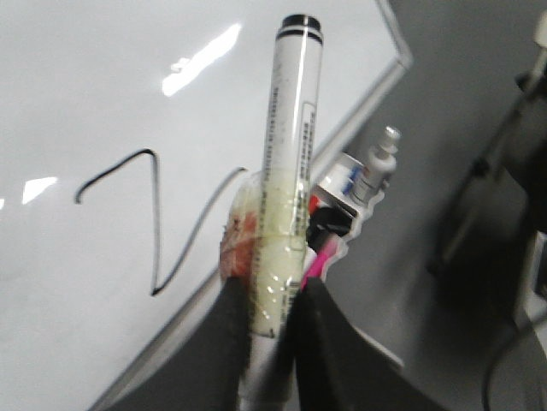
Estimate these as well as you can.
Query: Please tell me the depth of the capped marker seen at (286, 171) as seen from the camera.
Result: Maybe 0.125 meters.
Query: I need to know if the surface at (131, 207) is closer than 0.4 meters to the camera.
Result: yes
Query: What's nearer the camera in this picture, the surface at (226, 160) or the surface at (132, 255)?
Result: That would be the surface at (132, 255).
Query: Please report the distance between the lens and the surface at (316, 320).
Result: Its depth is about 0.090 meters.
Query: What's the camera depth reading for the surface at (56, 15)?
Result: 0.255 meters or so.
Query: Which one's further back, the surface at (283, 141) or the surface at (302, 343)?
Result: The surface at (283, 141) is further away.
